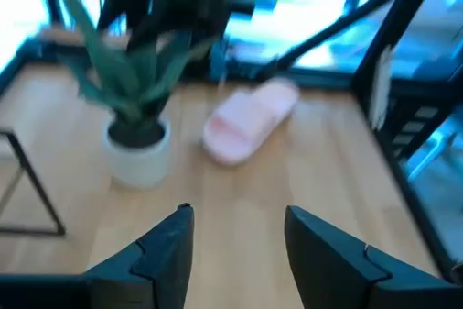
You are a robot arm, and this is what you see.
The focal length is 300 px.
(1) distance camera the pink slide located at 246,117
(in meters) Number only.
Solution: 0.499
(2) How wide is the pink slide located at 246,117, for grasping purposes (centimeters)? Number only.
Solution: 9.5
